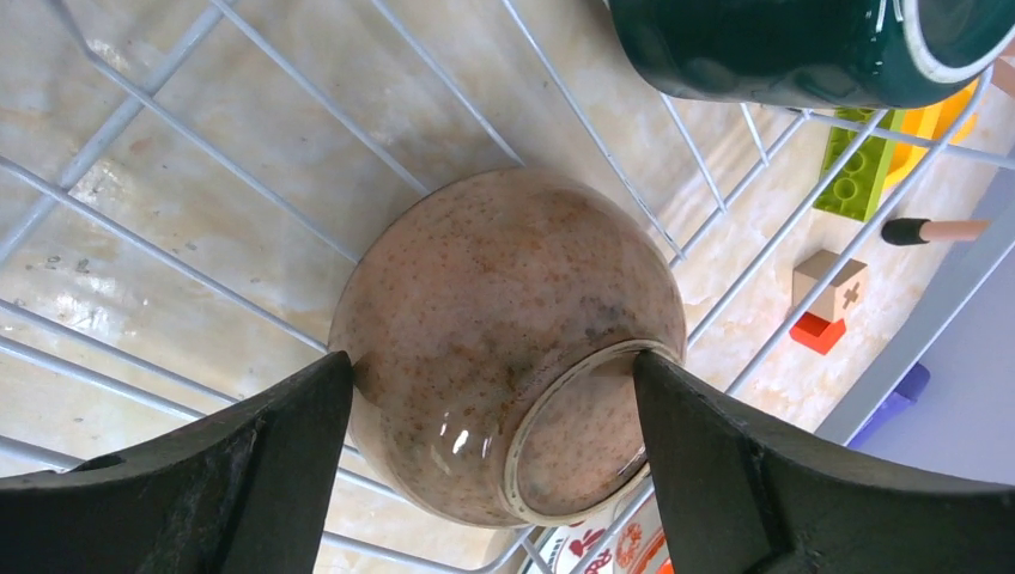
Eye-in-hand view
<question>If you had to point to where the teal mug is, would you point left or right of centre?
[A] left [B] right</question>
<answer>B</answer>
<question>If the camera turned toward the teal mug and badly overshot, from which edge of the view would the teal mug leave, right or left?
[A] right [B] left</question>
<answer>B</answer>
